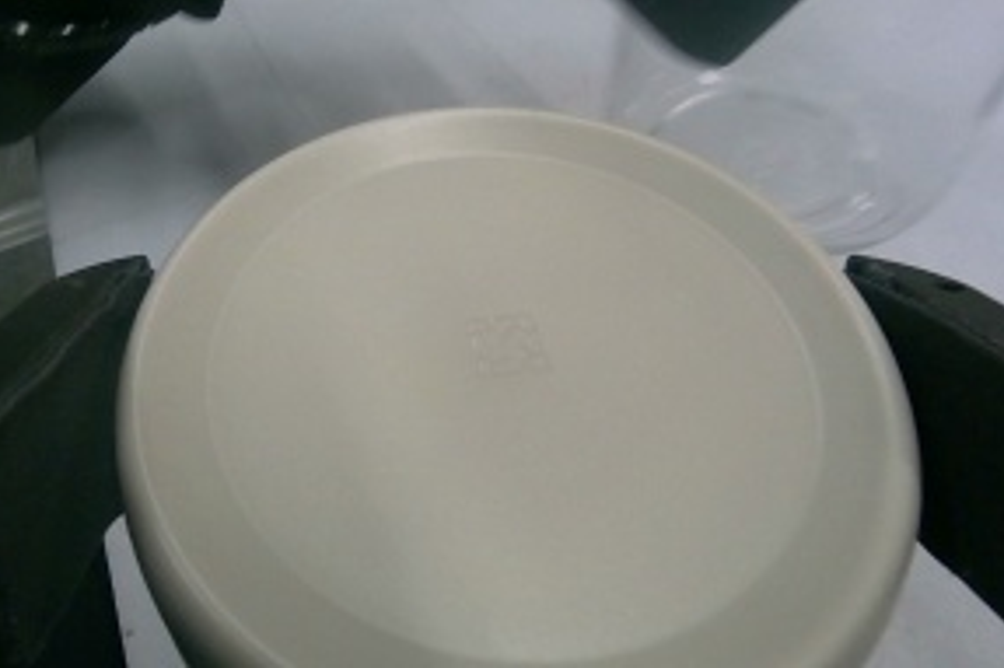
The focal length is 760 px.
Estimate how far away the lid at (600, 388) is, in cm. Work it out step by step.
Actual size ≈ 7.5 cm
Endpoints: (124, 388), (900, 388)
Size in pixels = 900 − 124 = 776 px
Distance = focal length × actual size ÷ size in pixels = 760 × 7.5 ÷ 776 = 7.3 cm
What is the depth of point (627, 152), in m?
0.10
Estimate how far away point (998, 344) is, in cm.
7.1
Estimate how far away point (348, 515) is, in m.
0.07
